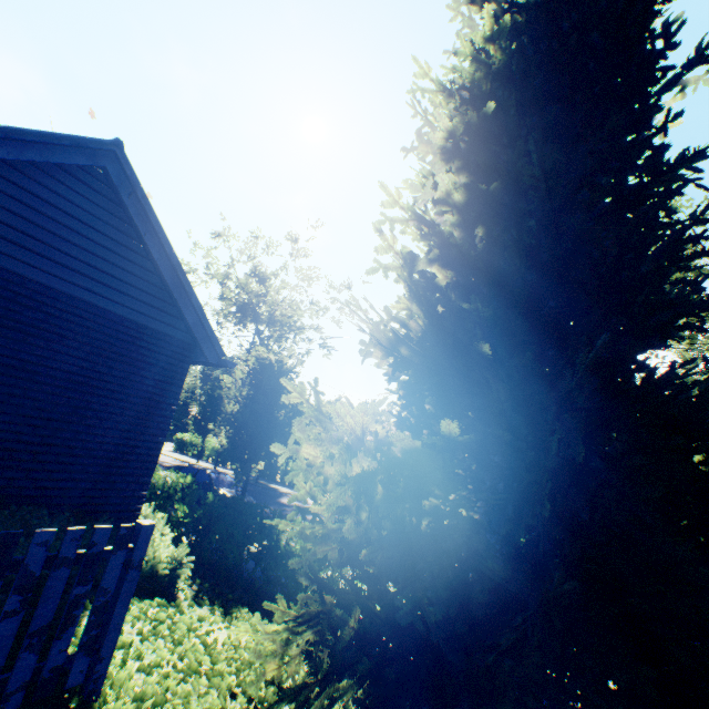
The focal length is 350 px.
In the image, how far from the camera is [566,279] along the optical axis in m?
3.95

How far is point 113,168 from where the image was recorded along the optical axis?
5.16 m

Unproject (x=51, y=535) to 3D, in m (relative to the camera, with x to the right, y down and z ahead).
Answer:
(-2.32, 1.39, 2.71)

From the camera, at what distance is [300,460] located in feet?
20.8

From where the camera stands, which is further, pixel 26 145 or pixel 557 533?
pixel 26 145

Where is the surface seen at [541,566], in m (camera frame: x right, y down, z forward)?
(2.32, 2.64, 4.41)

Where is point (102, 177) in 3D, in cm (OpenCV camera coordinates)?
(-391, -274, 550)

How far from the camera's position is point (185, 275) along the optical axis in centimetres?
607

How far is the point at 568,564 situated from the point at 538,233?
331cm

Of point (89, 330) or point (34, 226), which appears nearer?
point (34, 226)

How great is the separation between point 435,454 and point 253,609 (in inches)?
240

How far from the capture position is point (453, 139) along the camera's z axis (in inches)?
187

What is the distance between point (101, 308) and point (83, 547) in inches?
136

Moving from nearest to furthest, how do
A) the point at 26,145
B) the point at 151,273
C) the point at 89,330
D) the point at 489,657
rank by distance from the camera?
the point at 489,657 < the point at 26,145 < the point at 89,330 < the point at 151,273

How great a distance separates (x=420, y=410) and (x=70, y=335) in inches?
210

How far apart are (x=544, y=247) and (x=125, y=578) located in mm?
5294

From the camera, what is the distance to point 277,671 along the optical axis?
414cm

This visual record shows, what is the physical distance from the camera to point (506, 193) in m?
4.91

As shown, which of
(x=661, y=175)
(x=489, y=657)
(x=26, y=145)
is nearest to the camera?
(x=489, y=657)

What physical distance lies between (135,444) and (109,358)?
155 centimetres

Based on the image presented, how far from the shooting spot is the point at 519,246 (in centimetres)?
379

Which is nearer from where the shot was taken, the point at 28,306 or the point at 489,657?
the point at 489,657

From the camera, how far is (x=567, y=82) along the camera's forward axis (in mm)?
5496
